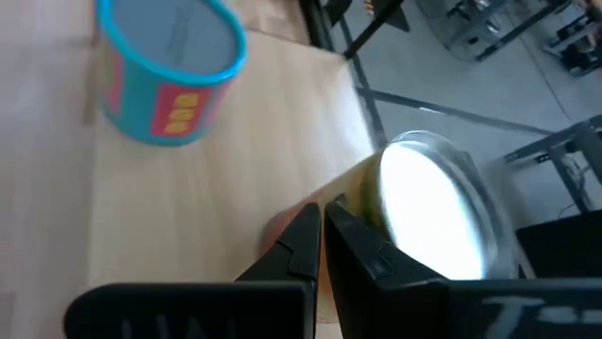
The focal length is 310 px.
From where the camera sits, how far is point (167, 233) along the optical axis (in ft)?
0.494

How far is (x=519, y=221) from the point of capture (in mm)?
2016

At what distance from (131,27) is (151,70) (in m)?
0.018

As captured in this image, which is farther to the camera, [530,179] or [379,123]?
[530,179]

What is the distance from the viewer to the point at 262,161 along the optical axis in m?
0.196

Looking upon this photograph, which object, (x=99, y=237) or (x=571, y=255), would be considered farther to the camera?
(x=571, y=255)

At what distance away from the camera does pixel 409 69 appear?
215.9 cm

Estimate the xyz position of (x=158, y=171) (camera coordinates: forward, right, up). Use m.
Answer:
(0.160, -0.073, -0.001)

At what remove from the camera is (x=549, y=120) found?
3.065 meters

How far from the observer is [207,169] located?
0.572 feet

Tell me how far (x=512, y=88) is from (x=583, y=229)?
1.682 m

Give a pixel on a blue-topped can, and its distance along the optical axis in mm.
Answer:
(169, 70), 123 mm

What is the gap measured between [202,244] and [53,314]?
0.079m

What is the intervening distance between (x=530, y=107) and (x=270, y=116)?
360.5cm

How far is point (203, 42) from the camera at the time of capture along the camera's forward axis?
0.136m

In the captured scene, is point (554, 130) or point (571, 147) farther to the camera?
point (554, 130)

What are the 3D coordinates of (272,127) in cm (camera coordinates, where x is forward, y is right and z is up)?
(21.1, -1.8, 2.9)

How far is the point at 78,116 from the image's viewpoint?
7.49 inches
